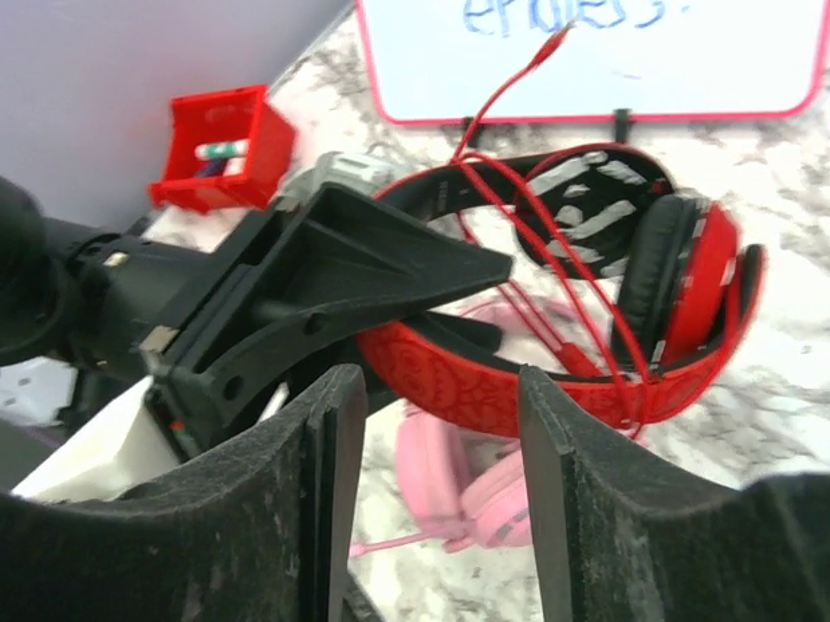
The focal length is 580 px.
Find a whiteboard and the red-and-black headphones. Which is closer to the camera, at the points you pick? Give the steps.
Whiteboard: pixel (688, 48), depth ≈ 49.1 cm
Red-and-black headphones: pixel (692, 276), depth ≈ 22.0 cm
Comparison: 22.0 < 49.1
Closer: red-and-black headphones
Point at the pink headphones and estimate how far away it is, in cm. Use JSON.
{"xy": [467, 511], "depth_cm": 42.5}
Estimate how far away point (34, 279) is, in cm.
19.9
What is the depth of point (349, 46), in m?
0.725
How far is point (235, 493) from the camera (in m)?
0.070
